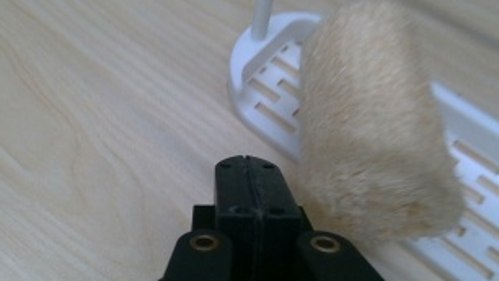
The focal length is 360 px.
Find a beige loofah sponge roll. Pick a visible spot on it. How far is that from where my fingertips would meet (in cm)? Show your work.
Where the fingertips would meet: pixel (236, 179), depth ≈ 11.2 cm
Beige loofah sponge roll: pixel (380, 187), depth ≈ 10.3 cm
Forward = object depth − fingertip depth = 10.3 − 11.2 = -0.9 cm
Right of the fingertips ≈ 4.2 cm
Down from the fingertips ≈ 0.2 cm
Distance = √(forward² + right² + down²) = √((-0.9)² + 4.2² + 0.2²) = 4.3 cm
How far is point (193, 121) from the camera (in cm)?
16.6
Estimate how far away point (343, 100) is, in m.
0.119
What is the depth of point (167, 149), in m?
0.160
